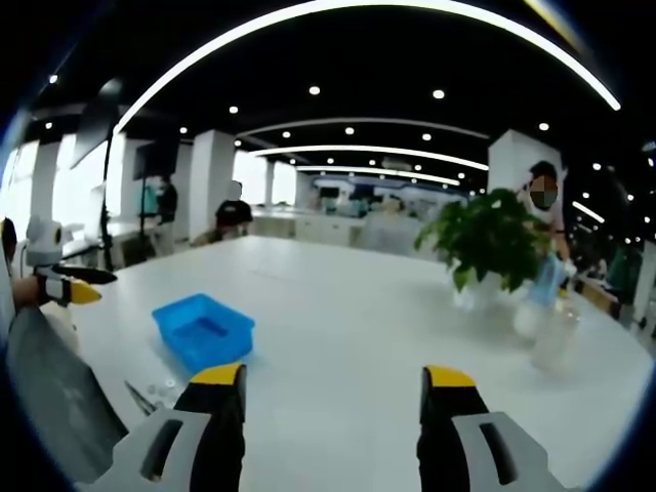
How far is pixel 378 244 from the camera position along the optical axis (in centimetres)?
171.9

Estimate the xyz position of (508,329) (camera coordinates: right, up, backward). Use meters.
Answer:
(0.456, -0.174, -0.399)

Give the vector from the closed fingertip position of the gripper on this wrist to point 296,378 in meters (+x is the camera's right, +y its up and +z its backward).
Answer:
(-0.053, -0.104, -0.148)

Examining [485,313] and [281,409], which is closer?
[281,409]

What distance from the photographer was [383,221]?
1691mm

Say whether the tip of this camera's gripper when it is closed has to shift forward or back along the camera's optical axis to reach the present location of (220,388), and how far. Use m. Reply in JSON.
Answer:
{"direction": "back", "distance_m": 0.053}

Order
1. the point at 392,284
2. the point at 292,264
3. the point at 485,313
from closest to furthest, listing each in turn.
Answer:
1. the point at 485,313
2. the point at 392,284
3. the point at 292,264

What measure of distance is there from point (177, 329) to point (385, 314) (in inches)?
17.72

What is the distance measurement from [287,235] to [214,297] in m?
2.697

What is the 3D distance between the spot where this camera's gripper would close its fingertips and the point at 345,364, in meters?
0.214

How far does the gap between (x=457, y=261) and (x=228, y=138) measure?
435.2 cm

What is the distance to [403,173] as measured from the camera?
14.961 feet

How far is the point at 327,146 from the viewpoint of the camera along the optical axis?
446.8cm

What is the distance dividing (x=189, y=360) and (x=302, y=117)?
4.050 m

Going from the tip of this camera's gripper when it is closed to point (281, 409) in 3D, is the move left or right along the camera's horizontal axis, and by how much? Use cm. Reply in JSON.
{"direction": "left", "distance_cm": 6.6}

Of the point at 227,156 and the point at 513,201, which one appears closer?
the point at 513,201

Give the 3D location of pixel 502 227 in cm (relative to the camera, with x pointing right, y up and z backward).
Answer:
(37.7, 7.7, -36.4)

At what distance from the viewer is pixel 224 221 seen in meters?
2.464

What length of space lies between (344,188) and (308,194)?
0.928 metres

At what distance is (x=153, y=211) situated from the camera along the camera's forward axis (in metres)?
1.454

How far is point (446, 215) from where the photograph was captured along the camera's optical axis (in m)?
0.519

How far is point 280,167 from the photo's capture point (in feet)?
15.894

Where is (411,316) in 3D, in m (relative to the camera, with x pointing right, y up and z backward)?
(0.190, -0.129, -0.479)

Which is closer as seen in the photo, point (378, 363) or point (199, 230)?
point (378, 363)

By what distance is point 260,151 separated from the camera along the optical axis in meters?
4.618

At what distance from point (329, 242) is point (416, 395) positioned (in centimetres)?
265.7

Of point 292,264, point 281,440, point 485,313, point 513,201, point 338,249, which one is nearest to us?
point 281,440
